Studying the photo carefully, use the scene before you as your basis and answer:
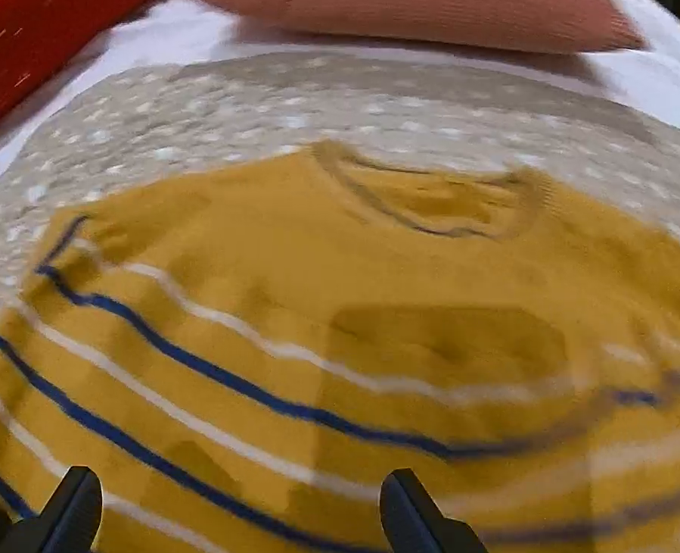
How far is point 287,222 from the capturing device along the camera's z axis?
218 mm

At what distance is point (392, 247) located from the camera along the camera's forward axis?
20.1 cm

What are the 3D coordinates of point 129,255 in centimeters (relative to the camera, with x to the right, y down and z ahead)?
(-9.1, -1.1, 19.0)

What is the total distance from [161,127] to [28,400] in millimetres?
237

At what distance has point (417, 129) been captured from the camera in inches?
12.36

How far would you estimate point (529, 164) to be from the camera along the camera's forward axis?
0.29 m

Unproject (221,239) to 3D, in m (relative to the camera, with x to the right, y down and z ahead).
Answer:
(-0.052, -0.017, 0.202)

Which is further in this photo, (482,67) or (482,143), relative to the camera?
(482,67)

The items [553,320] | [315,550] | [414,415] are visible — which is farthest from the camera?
[553,320]

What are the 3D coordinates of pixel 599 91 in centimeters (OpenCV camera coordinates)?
(26.1, -18.6, 37.9)

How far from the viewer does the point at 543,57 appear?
0.41 m

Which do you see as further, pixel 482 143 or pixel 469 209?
pixel 482 143

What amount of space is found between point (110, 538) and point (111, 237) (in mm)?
137

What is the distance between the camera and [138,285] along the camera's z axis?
6.70 inches

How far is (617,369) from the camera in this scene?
150 millimetres

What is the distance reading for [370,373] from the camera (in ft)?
0.52

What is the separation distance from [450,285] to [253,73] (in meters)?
0.27

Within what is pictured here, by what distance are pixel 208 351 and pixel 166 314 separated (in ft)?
0.08

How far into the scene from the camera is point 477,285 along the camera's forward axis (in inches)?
7.24

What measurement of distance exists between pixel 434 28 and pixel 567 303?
296 millimetres

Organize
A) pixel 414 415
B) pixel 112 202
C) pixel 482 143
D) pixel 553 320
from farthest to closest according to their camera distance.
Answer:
1. pixel 482 143
2. pixel 112 202
3. pixel 553 320
4. pixel 414 415

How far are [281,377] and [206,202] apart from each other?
11.2 centimetres
